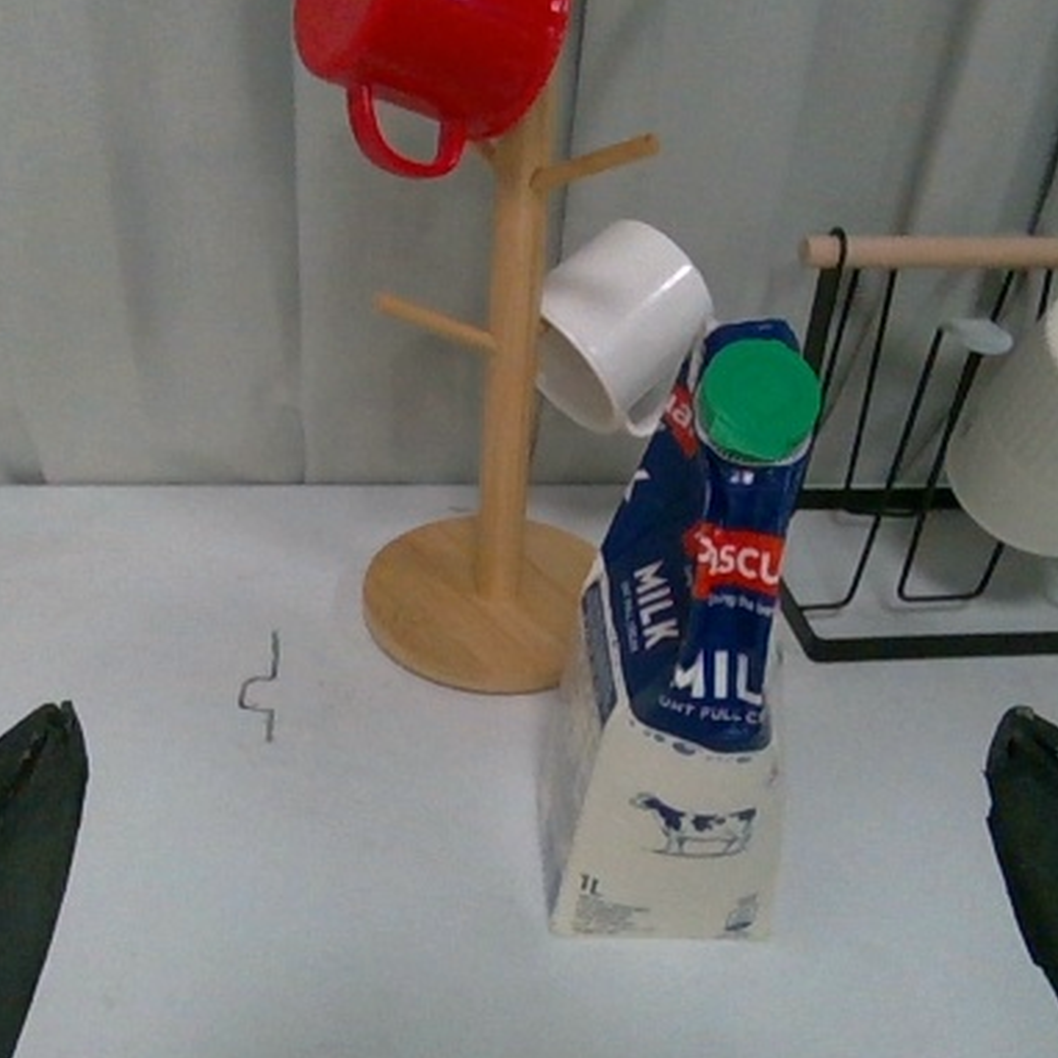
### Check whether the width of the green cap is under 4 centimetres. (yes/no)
Yes

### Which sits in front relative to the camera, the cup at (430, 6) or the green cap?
The green cap

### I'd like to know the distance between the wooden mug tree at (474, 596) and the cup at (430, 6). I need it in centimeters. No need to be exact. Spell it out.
Twenty-seven centimetres

